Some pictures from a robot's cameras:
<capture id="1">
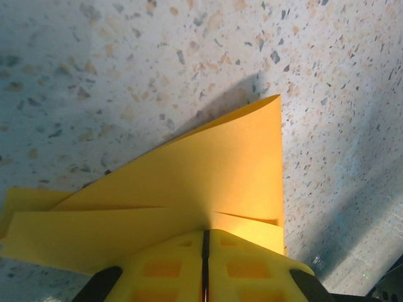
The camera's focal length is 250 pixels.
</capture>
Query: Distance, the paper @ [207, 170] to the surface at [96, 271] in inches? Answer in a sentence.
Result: The distance of the paper @ [207, 170] from the surface at [96, 271] is about 1.7 inches.
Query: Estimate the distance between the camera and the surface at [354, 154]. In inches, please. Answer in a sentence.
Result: The surface at [354, 154] has a depth from the camera of 5.7 inches.
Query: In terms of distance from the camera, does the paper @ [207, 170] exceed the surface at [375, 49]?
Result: no
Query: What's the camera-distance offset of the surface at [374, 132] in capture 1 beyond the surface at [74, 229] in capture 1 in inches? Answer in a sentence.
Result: From the camera, the surface at [374, 132] in capture 1 is more distant than the surface at [74, 229] in capture 1 by 3.5 inches.
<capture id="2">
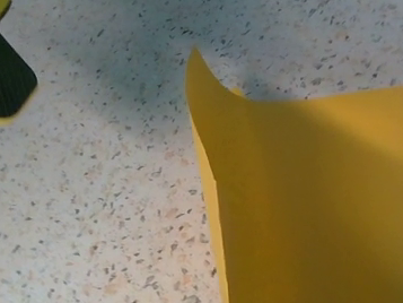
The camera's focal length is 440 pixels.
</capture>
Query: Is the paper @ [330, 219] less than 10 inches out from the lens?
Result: yes
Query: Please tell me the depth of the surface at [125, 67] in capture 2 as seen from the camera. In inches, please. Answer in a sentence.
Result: Measured from the camera, the surface at [125, 67] in capture 2 is 8.9 inches away.
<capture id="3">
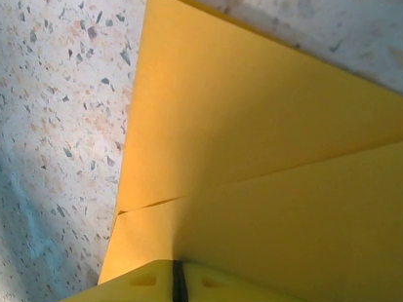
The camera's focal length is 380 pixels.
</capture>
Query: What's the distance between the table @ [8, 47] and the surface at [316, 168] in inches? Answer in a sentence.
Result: The straight-line distance between the table @ [8, 47] and the surface at [316, 168] is 4.1 inches.
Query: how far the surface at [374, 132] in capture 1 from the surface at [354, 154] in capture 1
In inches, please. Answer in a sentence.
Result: From the surface at [374, 132] in capture 1 to the surface at [354, 154] in capture 1 it is 0.9 inches.
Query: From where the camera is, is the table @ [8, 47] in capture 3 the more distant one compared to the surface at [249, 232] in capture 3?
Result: yes
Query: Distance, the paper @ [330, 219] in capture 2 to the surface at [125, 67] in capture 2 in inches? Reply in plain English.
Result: Straight-line distance, the paper @ [330, 219] in capture 2 to the surface at [125, 67] in capture 2: 5.4 inches.
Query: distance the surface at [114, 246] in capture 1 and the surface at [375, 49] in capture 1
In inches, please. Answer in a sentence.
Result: Between the surface at [114, 246] in capture 1 and the surface at [375, 49] in capture 1, the distance is 5.5 inches.
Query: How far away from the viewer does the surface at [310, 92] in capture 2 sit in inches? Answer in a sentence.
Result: The surface at [310, 92] in capture 2 appears at a camera distance of 6.4 inches.
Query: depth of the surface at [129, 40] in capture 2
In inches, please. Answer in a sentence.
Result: From where the picture was taken, the surface at [129, 40] in capture 2 is about 9.3 inches away.
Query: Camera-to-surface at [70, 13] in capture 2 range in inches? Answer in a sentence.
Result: The distance from the camera to the surface at [70, 13] in capture 2 comes out to 11.2 inches.
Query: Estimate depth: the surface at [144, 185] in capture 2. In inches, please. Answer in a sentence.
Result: The camera is separated from the surface at [144, 185] in capture 2 by 7.1 inches.
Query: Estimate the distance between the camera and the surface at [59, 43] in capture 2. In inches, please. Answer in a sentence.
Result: The depth of the surface at [59, 43] in capture 2 is 10.7 inches.
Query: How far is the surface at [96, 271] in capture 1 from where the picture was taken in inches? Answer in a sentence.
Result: The picture puts the surface at [96, 271] in capture 1 at a depth of 2.7 inches.
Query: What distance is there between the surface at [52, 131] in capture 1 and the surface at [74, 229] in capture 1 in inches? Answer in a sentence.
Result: Going straight from the surface at [52, 131] in capture 1 to the surface at [74, 229] in capture 1 covers 1.0 inches.
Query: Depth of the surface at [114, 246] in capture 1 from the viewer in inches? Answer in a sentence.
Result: The distance from the camera to the surface at [114, 246] in capture 1 is 2.7 inches.
